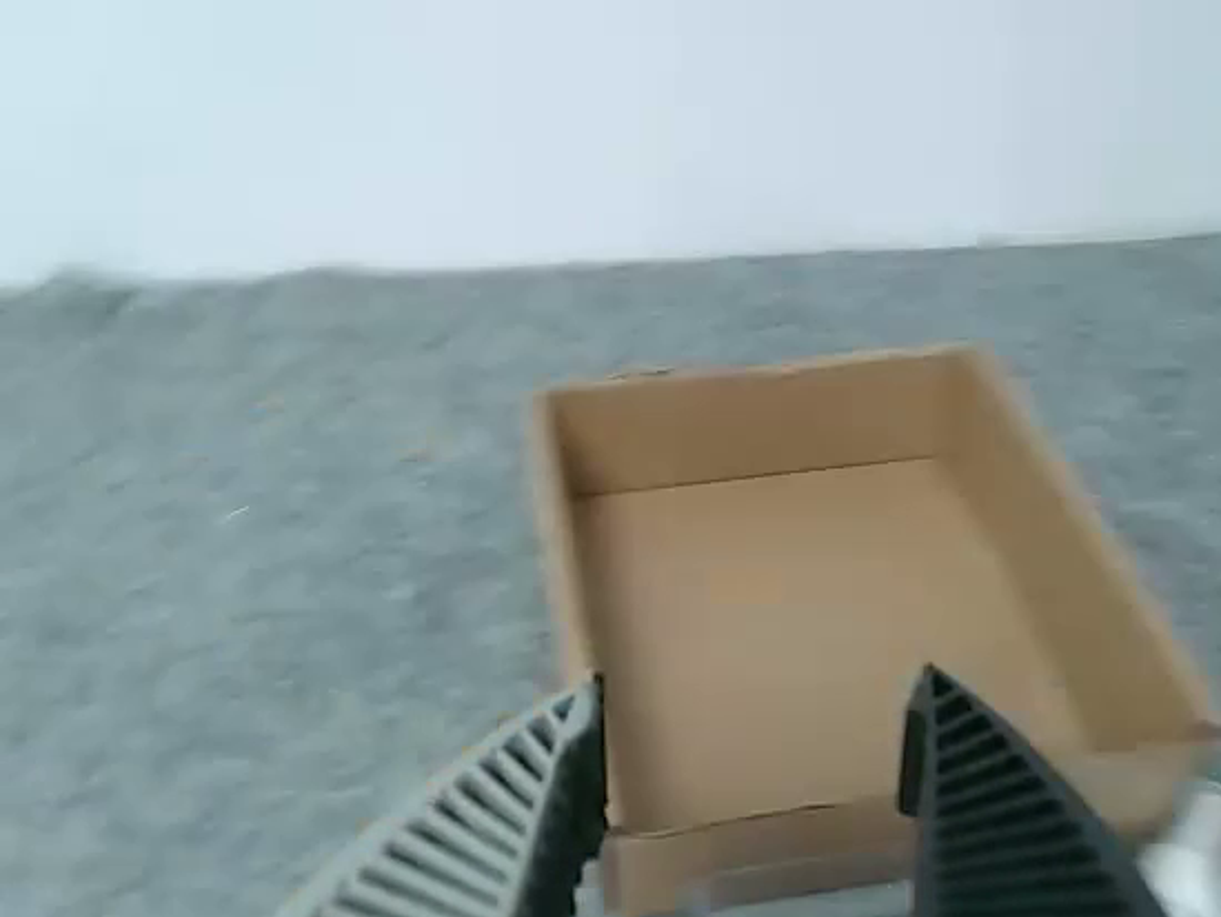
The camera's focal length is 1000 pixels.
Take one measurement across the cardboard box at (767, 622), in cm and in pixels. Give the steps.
Physical span ≈ 15.3 cm
Edges: (565, 657), (1125, 562)
Span in the image = sqrt((1125 - 565)^2 + (657 - 562)^2) = 568 px
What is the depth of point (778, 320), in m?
0.431
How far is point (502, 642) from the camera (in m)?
0.315
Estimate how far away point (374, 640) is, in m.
0.314
